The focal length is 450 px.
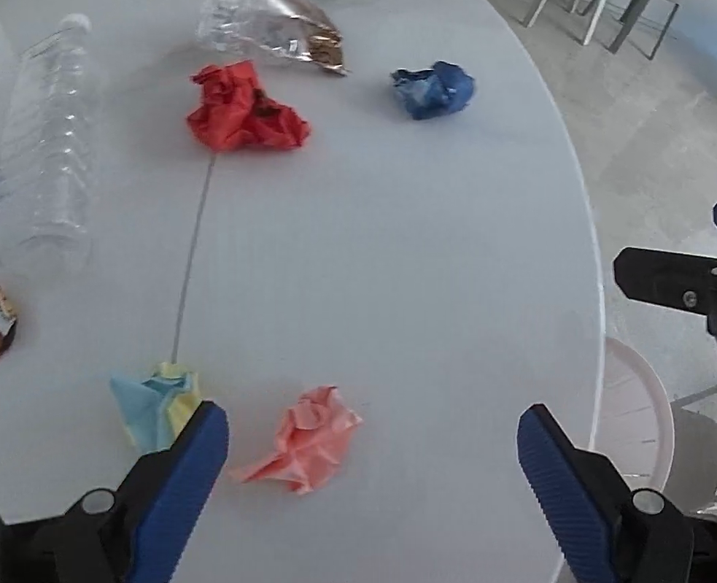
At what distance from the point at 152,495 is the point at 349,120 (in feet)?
0.814

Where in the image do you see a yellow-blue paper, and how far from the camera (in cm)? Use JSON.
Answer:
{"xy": [157, 407], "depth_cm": 17.9}

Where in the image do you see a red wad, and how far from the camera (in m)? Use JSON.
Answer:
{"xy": [245, 114], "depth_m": 0.229}

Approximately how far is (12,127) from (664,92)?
7.198 feet

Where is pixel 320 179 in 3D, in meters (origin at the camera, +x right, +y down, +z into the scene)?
(-0.022, -0.065, 0.253)

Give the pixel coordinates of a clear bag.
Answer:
(264, 26)

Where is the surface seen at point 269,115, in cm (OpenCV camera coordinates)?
(-5.1, -10.0, 23.8)

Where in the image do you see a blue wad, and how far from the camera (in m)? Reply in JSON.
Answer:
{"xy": [434, 88], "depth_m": 0.263}

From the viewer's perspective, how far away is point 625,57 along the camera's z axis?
1.560 m

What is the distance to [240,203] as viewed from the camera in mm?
243

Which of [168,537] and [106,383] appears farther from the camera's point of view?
[106,383]

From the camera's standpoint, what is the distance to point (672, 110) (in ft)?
4.834

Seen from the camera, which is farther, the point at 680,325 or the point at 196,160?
the point at 680,325

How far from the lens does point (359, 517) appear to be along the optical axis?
0.621ft

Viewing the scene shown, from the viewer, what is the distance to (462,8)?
0.337 meters

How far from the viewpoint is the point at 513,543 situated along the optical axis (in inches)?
7.43

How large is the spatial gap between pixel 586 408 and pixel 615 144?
4.813 ft

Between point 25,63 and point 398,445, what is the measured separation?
0.333 m

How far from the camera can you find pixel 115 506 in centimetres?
6.9

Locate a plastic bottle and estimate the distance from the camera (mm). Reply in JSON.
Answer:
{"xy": [49, 161], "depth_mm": 184}

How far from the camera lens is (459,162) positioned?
0.267 meters

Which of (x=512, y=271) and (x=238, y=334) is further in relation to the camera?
(x=512, y=271)

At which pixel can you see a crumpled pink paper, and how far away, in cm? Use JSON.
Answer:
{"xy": [306, 445], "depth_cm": 18.4}
